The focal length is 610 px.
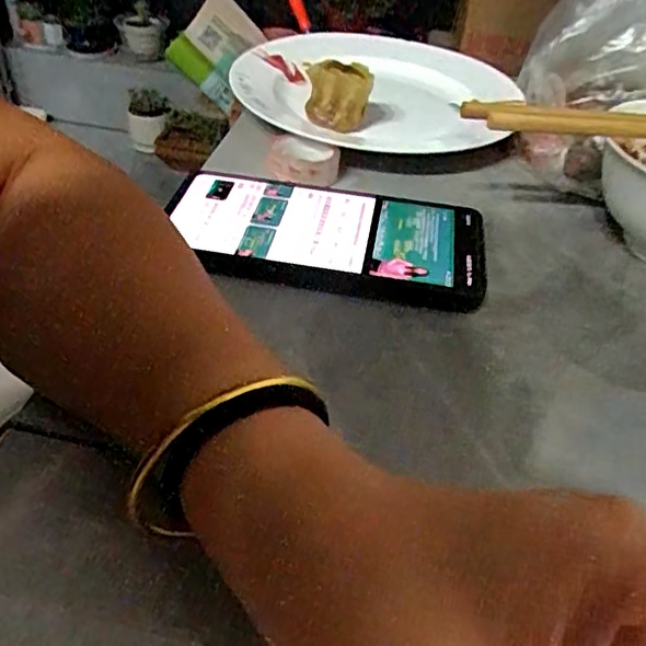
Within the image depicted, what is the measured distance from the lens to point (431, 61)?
48.7cm

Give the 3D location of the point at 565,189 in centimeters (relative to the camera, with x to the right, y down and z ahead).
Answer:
(15.0, -8.2, 37.6)

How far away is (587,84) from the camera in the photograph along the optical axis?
366mm

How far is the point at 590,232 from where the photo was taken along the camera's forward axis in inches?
13.93

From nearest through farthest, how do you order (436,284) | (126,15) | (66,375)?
(66,375) → (436,284) → (126,15)

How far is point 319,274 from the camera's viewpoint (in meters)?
0.29

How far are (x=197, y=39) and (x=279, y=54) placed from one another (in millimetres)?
1062

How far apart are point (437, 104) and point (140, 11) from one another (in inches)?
63.25

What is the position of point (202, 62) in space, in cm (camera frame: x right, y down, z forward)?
(-27.2, -58.4, 136.7)

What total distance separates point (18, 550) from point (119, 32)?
1991mm

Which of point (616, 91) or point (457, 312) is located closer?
point (457, 312)

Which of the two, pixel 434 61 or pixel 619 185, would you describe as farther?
pixel 434 61

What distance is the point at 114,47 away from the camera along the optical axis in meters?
1.89

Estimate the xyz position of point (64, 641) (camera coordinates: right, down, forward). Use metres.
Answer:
(-0.075, 0.092, 0.176)

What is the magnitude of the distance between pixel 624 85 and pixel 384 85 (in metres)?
0.18

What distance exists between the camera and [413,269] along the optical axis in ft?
0.96

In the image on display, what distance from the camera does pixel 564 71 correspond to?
0.39 meters

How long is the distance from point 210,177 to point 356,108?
0.12m

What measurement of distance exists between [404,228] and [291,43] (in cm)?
25.2

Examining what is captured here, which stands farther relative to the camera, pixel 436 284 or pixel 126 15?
pixel 126 15

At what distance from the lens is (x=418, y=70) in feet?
1.61

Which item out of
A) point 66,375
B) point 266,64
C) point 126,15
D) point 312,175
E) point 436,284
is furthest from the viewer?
point 126,15

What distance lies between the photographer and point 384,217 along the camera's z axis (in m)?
0.33
